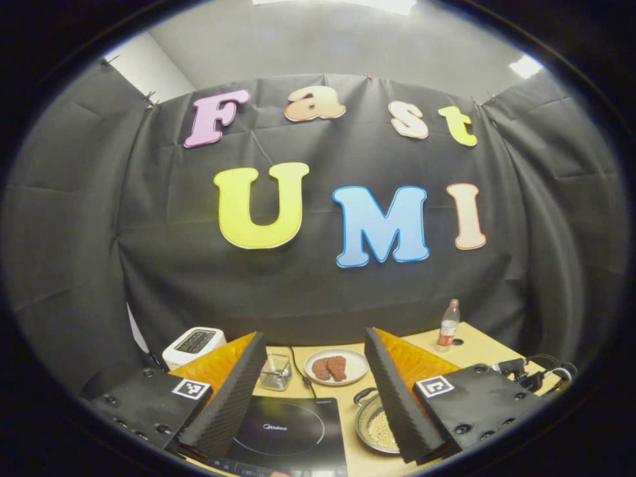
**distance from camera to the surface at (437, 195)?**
About 78.9 cm

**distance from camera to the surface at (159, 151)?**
About 71.5 cm

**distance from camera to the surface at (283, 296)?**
About 74.7 cm

